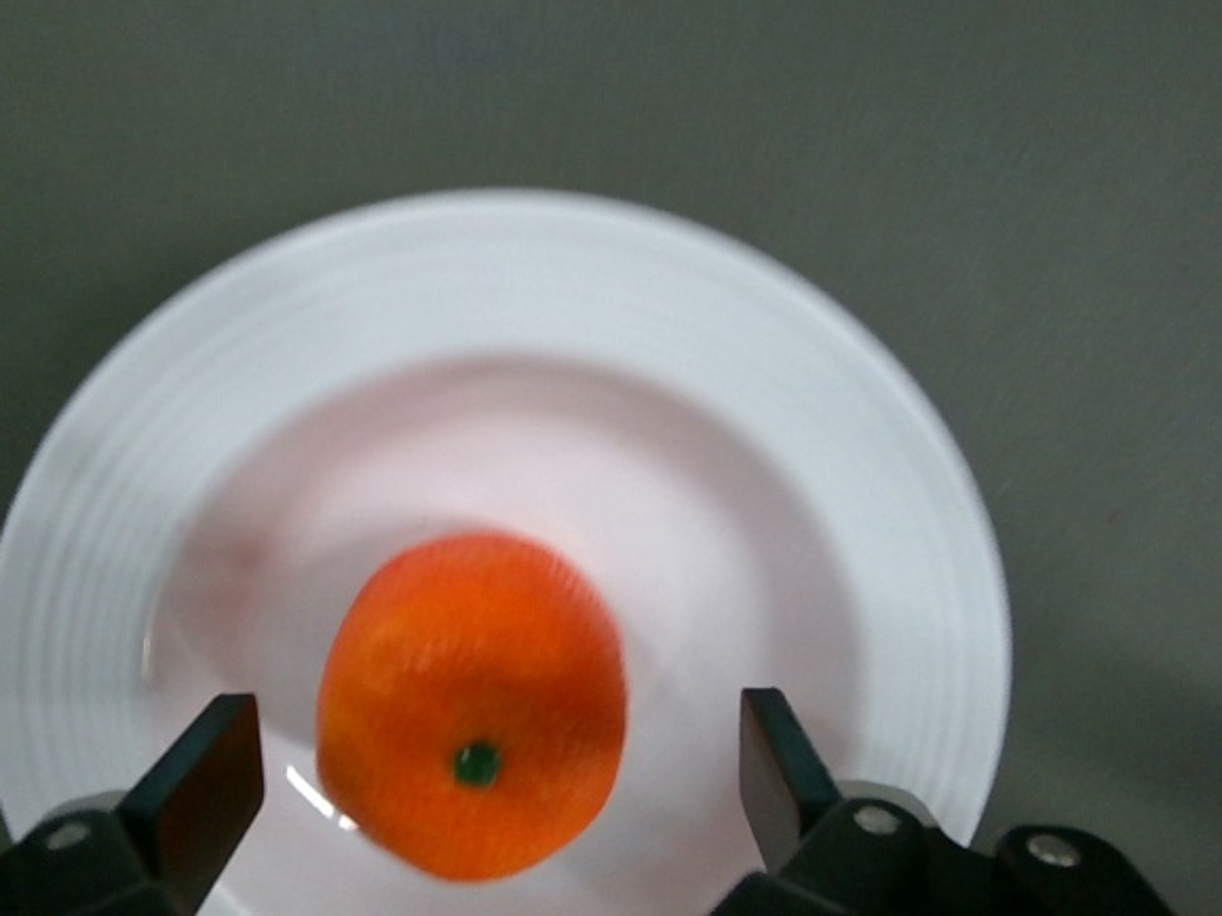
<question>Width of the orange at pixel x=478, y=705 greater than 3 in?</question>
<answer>no</answer>
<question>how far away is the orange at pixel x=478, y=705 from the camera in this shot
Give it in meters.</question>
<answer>Maybe 0.152 m.</answer>
